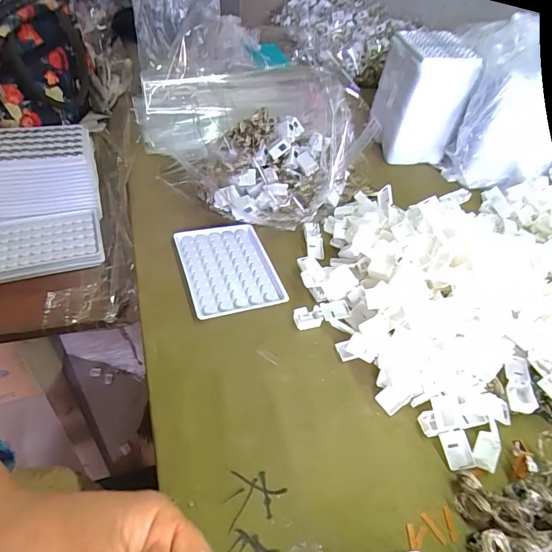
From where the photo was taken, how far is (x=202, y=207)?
493 mm

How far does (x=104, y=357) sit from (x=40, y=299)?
731 millimetres

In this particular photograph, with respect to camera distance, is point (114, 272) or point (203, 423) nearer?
point (203, 423)

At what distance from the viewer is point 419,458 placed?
1.043 ft

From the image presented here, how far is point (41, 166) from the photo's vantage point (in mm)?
468

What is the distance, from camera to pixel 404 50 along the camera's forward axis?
59.5 cm

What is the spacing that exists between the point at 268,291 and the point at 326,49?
726 mm

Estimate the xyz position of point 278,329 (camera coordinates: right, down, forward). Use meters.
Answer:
(0.003, 0.052, 0.388)

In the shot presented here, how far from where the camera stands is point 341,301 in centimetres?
40.7

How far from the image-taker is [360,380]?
35.8cm

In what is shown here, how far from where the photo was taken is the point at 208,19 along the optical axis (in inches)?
28.34

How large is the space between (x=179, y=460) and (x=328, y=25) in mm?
962

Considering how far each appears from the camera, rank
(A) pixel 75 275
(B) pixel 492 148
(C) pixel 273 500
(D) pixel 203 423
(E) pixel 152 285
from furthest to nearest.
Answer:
(B) pixel 492 148 → (A) pixel 75 275 → (E) pixel 152 285 → (D) pixel 203 423 → (C) pixel 273 500

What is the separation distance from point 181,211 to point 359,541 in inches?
15.01

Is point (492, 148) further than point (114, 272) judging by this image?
Yes

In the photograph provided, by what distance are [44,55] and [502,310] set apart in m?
0.69

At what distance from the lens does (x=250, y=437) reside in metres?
0.31

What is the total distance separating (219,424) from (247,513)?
6.5 centimetres

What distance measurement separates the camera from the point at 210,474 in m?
0.29

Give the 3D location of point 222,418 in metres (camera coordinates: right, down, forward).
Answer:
(-0.042, 0.112, 0.316)

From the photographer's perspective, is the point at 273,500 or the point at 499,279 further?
the point at 499,279

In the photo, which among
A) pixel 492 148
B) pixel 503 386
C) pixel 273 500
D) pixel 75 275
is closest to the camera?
pixel 273 500

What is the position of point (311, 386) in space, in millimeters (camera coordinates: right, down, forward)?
(31, 95, 346)
